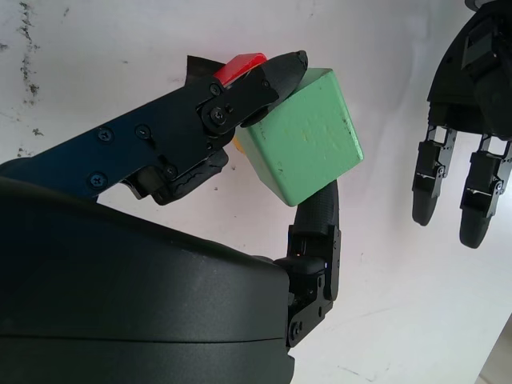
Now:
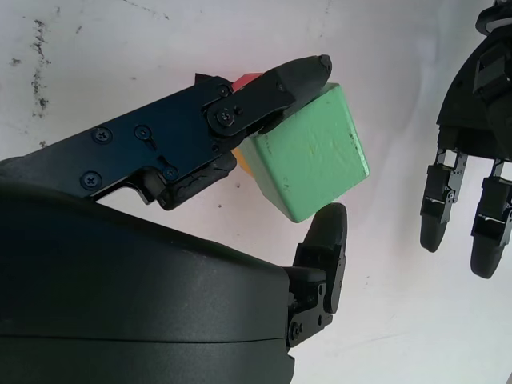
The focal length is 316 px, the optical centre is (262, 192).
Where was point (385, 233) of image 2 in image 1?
[377, 211]
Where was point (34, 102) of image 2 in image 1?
[24, 89]
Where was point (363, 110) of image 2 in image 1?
[355, 90]
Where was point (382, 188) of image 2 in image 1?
[374, 167]
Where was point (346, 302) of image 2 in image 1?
[341, 280]
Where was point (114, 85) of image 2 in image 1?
[105, 69]
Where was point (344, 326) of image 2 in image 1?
[341, 301]
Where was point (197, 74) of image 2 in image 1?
[189, 56]
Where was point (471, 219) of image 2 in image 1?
[460, 192]
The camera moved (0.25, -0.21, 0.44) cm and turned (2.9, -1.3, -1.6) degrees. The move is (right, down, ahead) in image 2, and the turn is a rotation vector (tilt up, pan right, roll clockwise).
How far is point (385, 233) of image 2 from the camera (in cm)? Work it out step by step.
Same point in image 1: (377, 211)
Lens distortion: small
With the camera's turn undone = (377, 211) rotated by (-2.9, 1.3, 1.6) degrees = (385, 231)
Shift in y = 231 - 233 = -2 px, too small to triangulate
Estimated depth ≈ 37.9 cm
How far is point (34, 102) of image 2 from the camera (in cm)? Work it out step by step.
Same point in image 1: (24, 89)
Lens distortion: small
With the camera's turn undone = (24, 89) rotated by (-2.9, 1.3, 1.6) degrees = (41, 102)
Shift in x = 41 - 34 = 7 px, too small to triangulate
Estimated depth ≈ 21.8 cm
